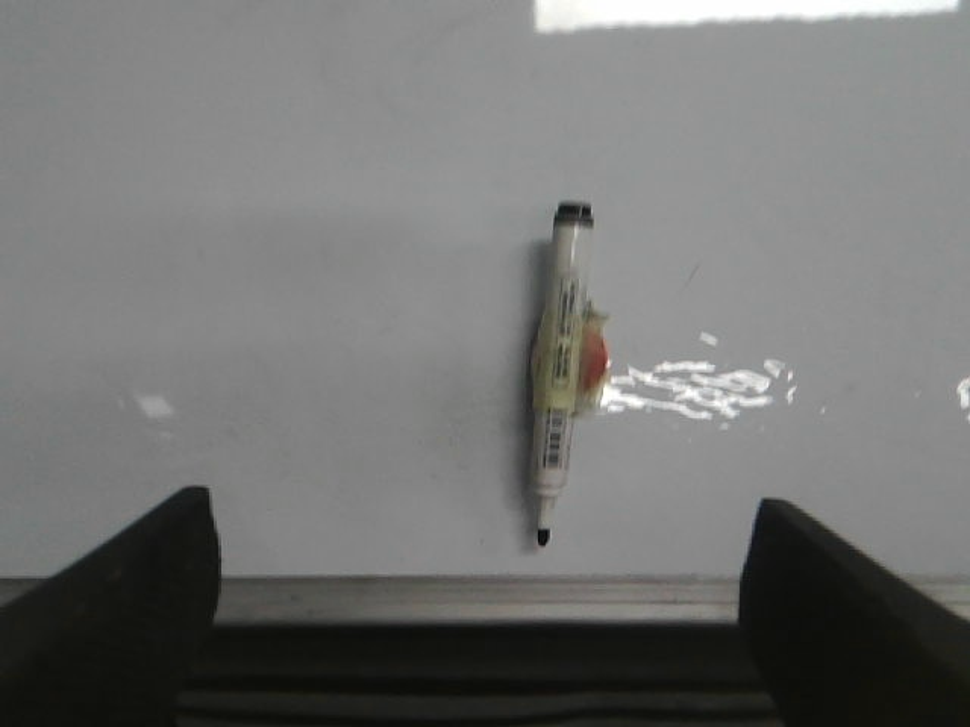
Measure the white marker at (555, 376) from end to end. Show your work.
Actual size ≈ 13.4 cm
Edge pixels: (539, 542), (573, 203)
Apparent size = √((573 − 539)² + (542 − 203)²) = 341 px
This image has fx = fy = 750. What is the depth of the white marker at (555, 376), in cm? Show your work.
Distance = focal length × actual size ÷ apparent size = 750 × 13.4 ÷ 341 = 29.5 cm
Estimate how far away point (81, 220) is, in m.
0.310
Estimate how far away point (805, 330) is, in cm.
31.2
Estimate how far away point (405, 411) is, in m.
0.310
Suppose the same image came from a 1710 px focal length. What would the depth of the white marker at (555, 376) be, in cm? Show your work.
Distance = focal length × actual size ÷ apparent size = 1710 × 13.4 ÷ 341 = 67.2 cm
